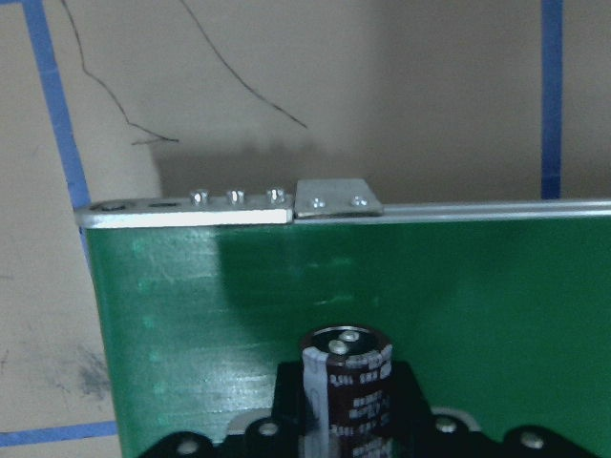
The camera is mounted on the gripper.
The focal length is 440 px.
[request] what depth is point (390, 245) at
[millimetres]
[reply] Around 165 mm.
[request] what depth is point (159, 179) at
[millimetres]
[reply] Around 228 mm.
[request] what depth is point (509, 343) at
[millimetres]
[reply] Around 177 mm.
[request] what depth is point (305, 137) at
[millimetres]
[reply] Around 222 mm.
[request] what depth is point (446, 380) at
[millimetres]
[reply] Around 181 mm.
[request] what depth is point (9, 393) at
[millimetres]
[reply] Around 261 mm.
